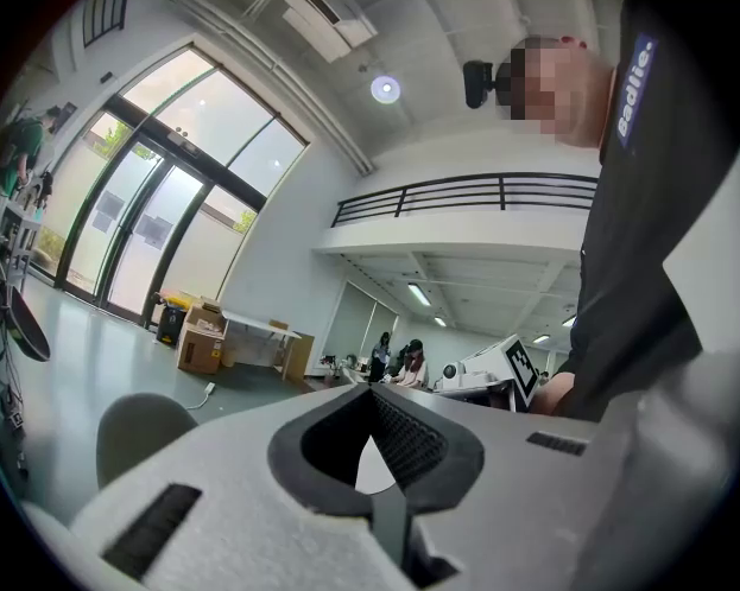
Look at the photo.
Is it the point at (x=312, y=143) or the point at (x=232, y=379) that's closer to the camera?
point at (x=232, y=379)
